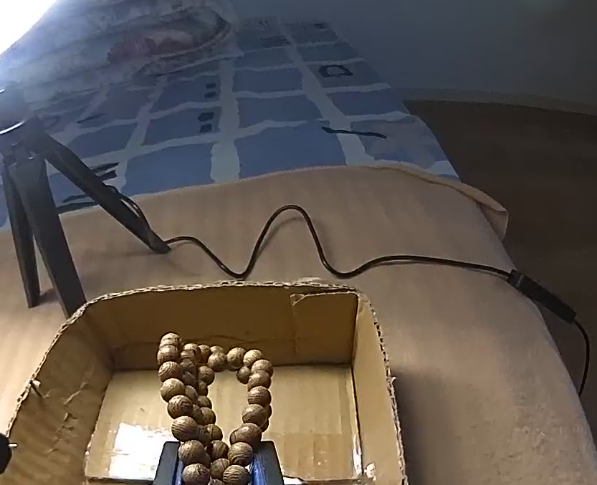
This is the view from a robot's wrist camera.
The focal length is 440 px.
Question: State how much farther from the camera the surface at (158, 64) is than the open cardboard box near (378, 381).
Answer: 28.3 inches

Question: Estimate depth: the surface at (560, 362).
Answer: 10.3 inches

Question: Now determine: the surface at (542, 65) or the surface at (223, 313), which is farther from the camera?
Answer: the surface at (542, 65)

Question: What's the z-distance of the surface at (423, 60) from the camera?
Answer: 55.9 inches

